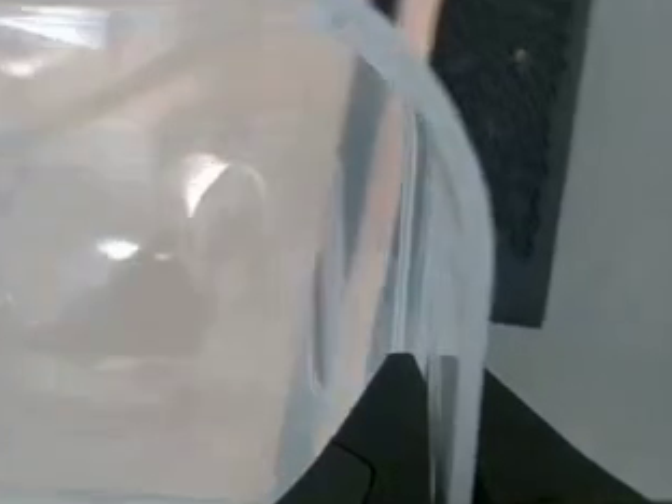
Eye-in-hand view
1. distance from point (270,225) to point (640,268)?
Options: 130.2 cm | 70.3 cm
130.2 cm
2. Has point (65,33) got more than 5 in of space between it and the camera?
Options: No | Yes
Yes
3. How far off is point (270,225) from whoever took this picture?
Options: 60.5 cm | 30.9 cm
30.9 cm
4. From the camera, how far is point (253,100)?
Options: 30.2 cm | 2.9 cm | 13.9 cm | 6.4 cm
30.2 cm
